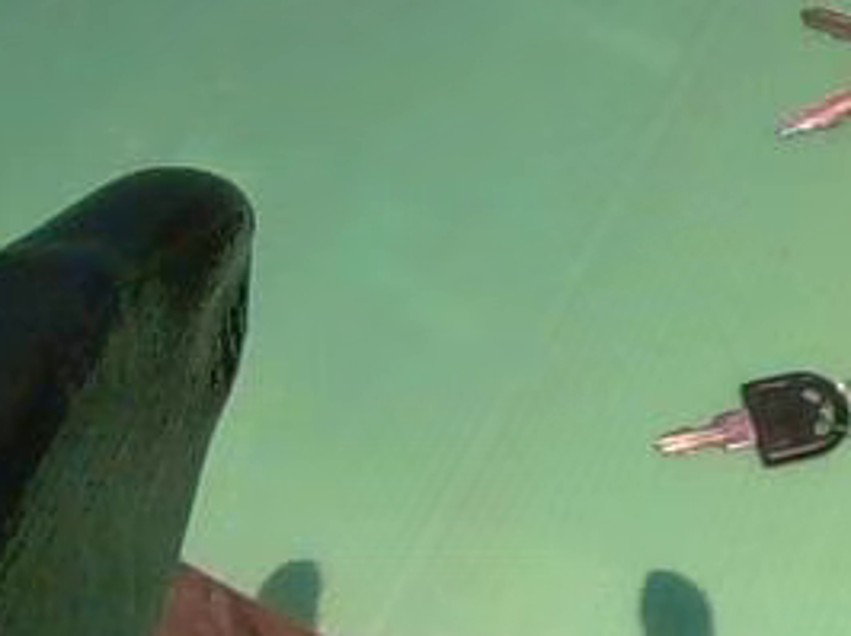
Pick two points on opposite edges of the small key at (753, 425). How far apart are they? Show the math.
Actual span ≈ 4.5 cm
Edges: (661, 451), (849, 400)
Span in pixels = √((849 − 661)² + (451 − 400)²) = 195 px
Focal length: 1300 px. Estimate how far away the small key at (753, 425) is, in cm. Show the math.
Depth = focal length × actual span / span in pixels = 1300 × 4.5 / 195 = 30.0 cm
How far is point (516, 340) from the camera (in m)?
0.31
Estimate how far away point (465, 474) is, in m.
0.29
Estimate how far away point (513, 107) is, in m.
0.36
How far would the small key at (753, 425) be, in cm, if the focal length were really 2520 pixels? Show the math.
Depth = focal length × actual span / span in pixels = 2520 × 4.5 / 195 = 58.2 cm
